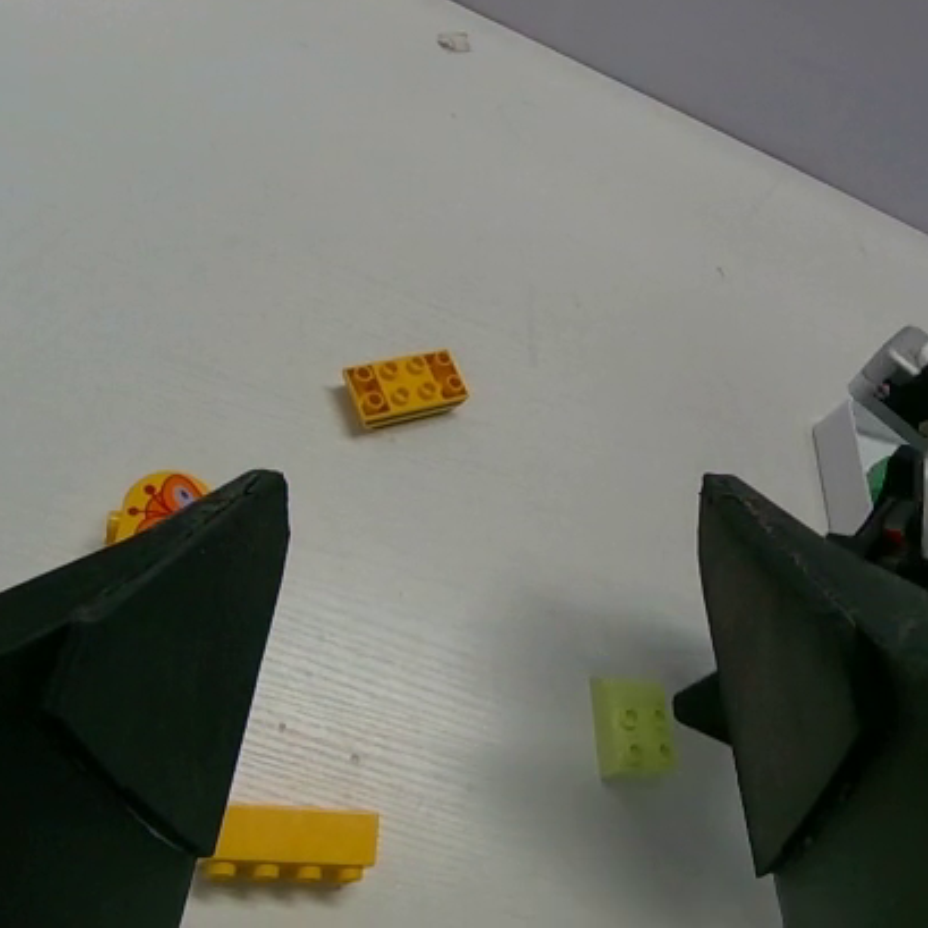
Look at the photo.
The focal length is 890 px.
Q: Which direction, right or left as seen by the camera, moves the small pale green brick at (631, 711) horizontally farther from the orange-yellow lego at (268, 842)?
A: right
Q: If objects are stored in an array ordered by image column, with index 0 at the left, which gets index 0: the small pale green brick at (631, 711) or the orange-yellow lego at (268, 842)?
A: the orange-yellow lego
